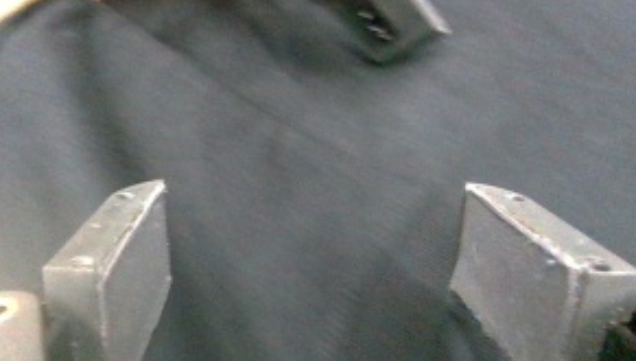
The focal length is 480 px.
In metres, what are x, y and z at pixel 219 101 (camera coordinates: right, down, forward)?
(-0.034, -0.027, 0.161)

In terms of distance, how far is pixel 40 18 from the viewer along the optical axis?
0.167 m

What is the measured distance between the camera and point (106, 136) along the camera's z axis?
14.8 cm

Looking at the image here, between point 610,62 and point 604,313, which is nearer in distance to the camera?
point 604,313

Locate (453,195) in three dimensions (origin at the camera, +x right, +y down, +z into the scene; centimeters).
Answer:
(4.1, 0.5, 14.9)

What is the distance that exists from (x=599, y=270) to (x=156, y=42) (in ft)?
0.511

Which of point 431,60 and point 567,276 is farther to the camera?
point 431,60

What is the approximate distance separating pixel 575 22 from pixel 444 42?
0.055 m

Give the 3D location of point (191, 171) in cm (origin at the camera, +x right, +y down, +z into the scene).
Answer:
(-4.0, -0.3, 14.6)

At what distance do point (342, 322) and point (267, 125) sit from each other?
68 millimetres

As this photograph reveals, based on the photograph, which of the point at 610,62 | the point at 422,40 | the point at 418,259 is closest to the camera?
the point at 418,259

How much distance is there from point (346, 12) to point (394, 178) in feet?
0.184

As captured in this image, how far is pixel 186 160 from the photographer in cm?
14.8

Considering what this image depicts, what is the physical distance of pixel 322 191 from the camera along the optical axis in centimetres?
14.6

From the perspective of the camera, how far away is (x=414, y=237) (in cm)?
14.0

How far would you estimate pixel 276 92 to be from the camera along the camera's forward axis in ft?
0.545

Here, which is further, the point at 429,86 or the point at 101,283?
the point at 429,86

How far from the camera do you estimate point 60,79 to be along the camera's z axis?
6.07 inches

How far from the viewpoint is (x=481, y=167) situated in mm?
156

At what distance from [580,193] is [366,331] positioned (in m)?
0.082

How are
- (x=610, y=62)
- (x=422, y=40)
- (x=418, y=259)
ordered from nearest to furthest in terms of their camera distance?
(x=418, y=259)
(x=422, y=40)
(x=610, y=62)

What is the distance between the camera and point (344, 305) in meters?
0.128

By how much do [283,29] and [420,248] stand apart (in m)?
0.098
